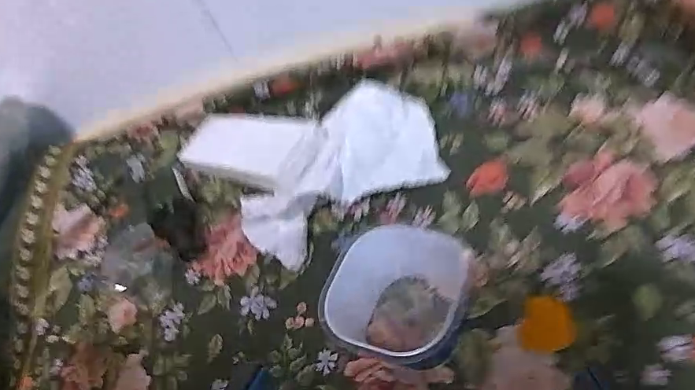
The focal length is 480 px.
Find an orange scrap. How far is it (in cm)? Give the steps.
Location: (548, 324)
Edge pixels: (521, 317), (576, 332)
Size in pixels = √((576 − 521)² + (332 − 317)²) = 57 px
Real size ≈ 3.0 cm
Depth = focal length × real size / size in pixels = 480 × 3.0 / 57 = 25.3 cm
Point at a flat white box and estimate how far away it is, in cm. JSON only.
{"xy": [242, 151], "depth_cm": 33.7}
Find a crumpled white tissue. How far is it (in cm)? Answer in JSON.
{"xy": [356, 163], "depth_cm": 30.9}
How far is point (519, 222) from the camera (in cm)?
28.1
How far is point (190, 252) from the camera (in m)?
0.337
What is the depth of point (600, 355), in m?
0.228
